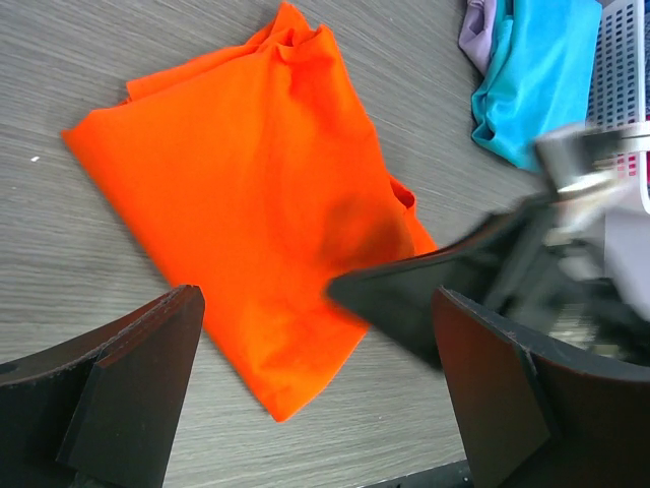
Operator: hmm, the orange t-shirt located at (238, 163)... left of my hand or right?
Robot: left
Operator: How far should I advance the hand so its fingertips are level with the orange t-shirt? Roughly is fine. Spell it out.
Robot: twelve centimetres
